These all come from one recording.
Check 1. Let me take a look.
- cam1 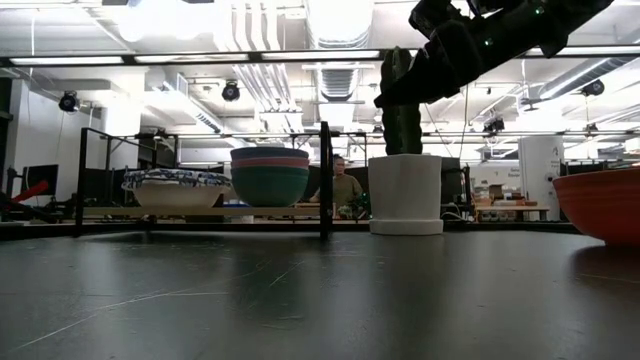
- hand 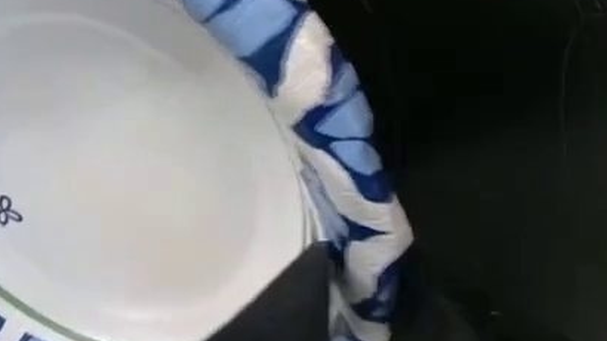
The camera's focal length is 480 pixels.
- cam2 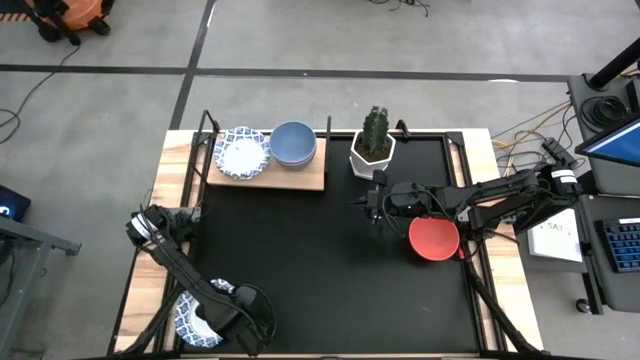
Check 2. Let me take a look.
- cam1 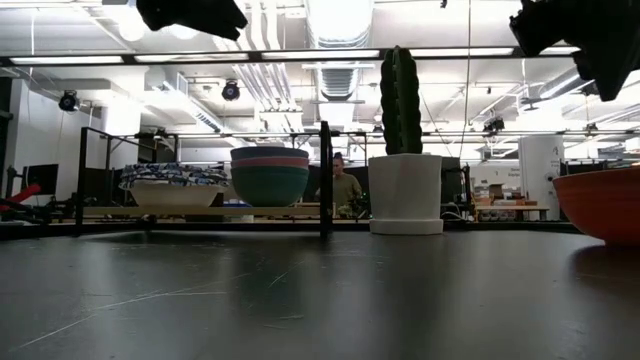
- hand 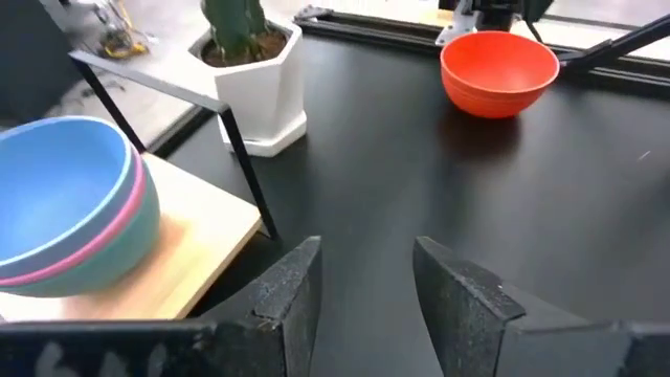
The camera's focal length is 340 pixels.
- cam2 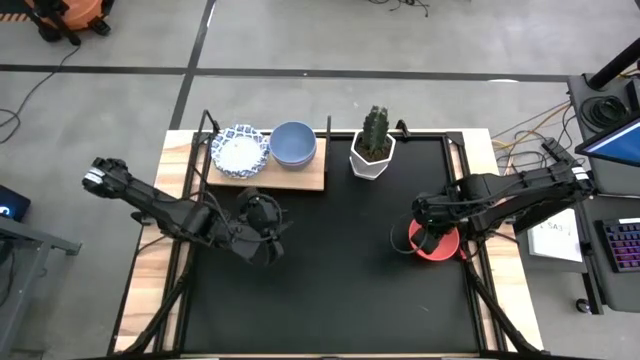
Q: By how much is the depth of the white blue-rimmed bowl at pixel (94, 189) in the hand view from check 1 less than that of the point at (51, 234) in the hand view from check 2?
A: 6.4 inches.
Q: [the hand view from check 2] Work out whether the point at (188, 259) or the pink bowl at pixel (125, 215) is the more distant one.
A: The point at (188, 259).
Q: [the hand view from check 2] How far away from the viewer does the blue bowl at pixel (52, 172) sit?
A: 12.4 inches.
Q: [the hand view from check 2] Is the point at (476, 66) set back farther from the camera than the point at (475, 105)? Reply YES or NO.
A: YES.
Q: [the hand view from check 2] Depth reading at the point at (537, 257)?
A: 14.0 inches.
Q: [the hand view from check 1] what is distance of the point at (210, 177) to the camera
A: 5.4 inches.
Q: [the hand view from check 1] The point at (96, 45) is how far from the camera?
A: 5.0 inches.
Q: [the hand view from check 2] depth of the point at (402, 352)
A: 11.8 inches.
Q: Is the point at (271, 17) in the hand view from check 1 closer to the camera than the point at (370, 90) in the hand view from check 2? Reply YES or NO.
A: YES.
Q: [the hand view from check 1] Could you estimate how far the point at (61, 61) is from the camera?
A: 5.2 inches.
